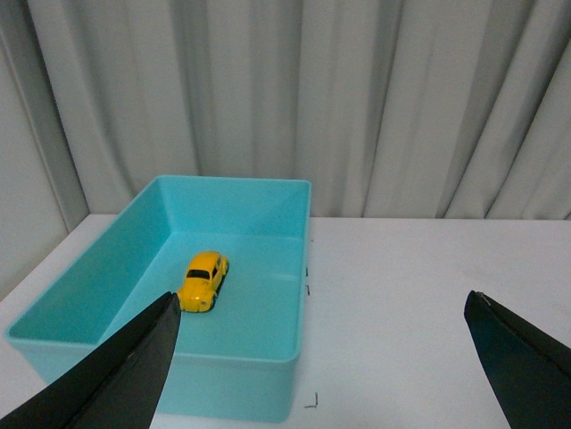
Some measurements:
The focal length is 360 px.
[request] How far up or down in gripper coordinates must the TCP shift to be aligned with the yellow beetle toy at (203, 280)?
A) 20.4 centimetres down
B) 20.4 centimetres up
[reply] A)
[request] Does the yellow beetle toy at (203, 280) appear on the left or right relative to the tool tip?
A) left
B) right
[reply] A)
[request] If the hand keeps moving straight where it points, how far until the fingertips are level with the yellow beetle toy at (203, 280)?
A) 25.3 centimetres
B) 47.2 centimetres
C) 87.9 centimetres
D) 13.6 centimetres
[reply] A)
